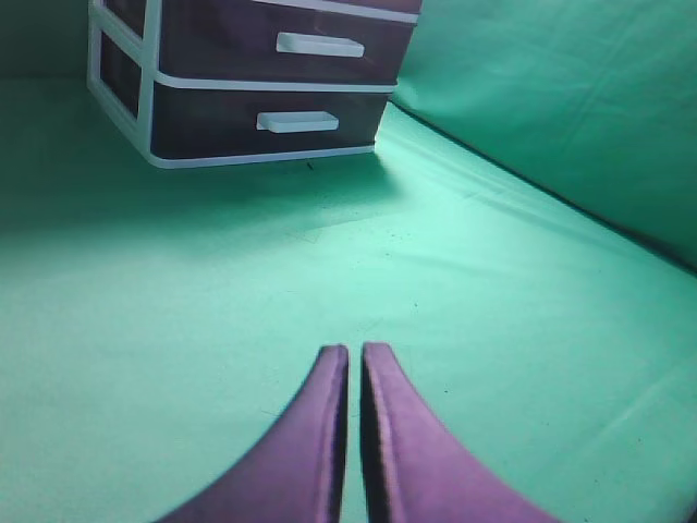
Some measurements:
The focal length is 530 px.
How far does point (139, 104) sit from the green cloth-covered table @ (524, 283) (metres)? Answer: 0.470
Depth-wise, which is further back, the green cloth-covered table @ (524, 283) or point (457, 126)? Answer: point (457, 126)
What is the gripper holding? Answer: The gripper isn't holding anything.
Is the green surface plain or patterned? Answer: Plain, with faint creases
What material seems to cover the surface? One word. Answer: Cloth
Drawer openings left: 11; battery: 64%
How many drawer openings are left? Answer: 11 drawer openings
